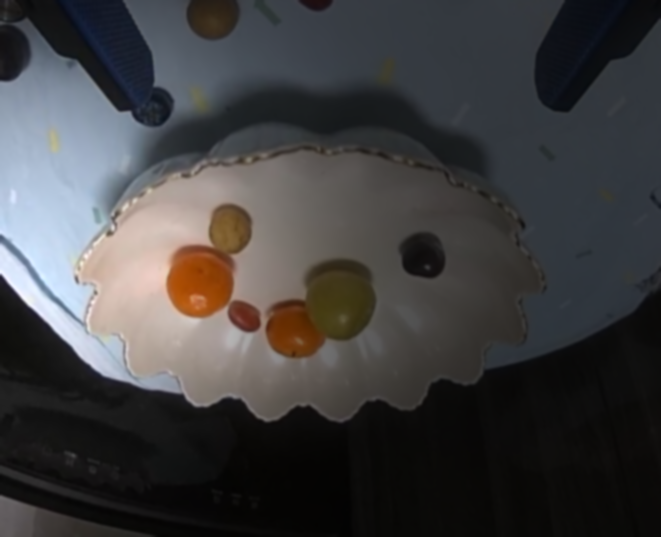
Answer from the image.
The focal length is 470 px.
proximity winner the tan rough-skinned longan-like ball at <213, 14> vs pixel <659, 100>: The tan rough-skinned longan-like ball at <213, 14>
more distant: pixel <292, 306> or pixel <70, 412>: Pixel <70, 412>
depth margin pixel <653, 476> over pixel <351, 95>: 15.3 cm
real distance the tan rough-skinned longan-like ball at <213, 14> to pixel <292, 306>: 22.7 cm
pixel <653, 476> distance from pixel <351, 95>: 49.0 cm
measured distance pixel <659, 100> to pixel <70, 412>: 61.0 cm
